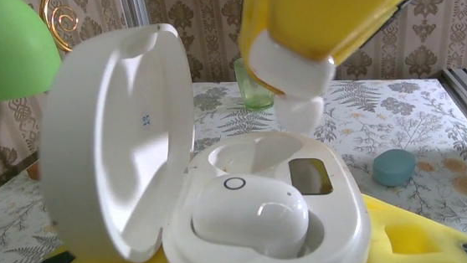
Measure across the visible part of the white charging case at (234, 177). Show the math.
True size ≈ 5.4 cm
Edges: (43, 116), (369, 220)
Size in pixels = √((369 - 43)² + (220 - 116)²) = 342 px
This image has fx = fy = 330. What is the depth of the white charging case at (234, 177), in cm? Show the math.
Distance from the camera = focal length · true size / size in pixels = 330 · 5.4 / 342 = 5.2 cm
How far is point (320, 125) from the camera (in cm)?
55.9
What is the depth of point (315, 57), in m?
0.074
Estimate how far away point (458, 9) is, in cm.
67.8
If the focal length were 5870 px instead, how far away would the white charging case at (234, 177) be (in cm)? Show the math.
Distance from the camera = focal length · true size / size in pixels = 5870 · 5.4 / 342 = 92.7 cm
